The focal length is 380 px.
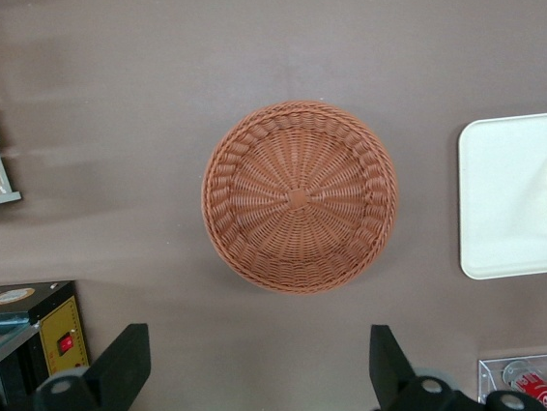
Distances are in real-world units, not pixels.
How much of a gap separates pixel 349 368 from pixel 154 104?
56.2 centimetres

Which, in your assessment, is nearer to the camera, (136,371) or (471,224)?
(136,371)

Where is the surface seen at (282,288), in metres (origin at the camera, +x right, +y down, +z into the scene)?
(0.015, 0.130, 0.586)

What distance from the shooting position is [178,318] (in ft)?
2.171

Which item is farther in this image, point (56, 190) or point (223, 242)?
point (56, 190)

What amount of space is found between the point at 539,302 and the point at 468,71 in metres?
0.418

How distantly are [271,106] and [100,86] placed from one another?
0.903ft

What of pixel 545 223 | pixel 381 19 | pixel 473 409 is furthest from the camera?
pixel 545 223

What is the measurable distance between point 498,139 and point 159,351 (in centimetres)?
67.8

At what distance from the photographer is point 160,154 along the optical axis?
2.001 ft

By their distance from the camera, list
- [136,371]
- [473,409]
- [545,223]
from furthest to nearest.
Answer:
[545,223] → [136,371] → [473,409]

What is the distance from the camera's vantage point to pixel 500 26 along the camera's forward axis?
0.555m

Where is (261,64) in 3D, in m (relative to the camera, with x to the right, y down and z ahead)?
(-0.018, -0.216, 0.579)

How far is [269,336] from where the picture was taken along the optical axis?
66.2cm

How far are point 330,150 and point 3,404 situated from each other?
1.715 ft

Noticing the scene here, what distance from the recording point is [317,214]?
0.603 m

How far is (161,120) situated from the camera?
600 millimetres

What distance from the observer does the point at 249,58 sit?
578 millimetres

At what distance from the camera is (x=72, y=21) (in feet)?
1.899

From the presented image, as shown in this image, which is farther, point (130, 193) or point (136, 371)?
point (130, 193)

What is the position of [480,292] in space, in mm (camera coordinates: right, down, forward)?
(362, 152, 633)

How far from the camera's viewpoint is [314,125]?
56.5 cm

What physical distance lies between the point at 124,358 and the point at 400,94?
1.846 feet
